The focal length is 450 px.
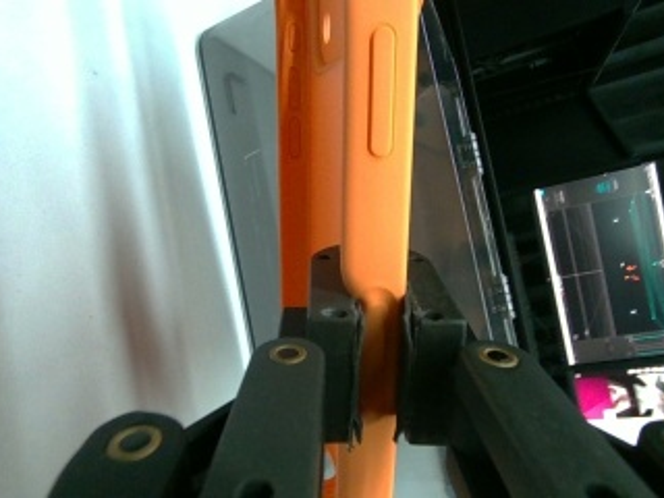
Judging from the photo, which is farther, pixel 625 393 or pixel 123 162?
pixel 625 393

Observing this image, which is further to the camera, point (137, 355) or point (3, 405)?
point (137, 355)

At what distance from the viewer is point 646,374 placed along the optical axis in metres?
1.460

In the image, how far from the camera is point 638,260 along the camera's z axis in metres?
1.387

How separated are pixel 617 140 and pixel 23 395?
1.665 meters

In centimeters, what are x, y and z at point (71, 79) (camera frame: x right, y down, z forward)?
(-8.1, -5.3, 13.7)

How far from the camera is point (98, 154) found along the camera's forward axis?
14.1cm

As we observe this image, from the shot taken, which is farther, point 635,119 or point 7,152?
point 635,119

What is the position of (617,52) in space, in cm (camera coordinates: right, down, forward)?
(107.6, -74.1, 171.5)

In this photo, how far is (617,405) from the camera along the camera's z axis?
150.3 centimetres

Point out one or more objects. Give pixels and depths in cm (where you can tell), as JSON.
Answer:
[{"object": "orange phone case", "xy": [353, 156]}, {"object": "lit screen", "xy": [613, 264], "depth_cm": 140.9}]

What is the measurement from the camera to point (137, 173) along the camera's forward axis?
6.10 inches

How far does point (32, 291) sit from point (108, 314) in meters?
0.024

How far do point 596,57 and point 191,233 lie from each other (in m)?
1.738

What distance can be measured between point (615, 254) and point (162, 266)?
1552 millimetres

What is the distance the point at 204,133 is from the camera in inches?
7.67

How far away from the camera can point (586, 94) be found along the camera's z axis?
1.597 m

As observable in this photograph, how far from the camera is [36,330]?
11.2 cm
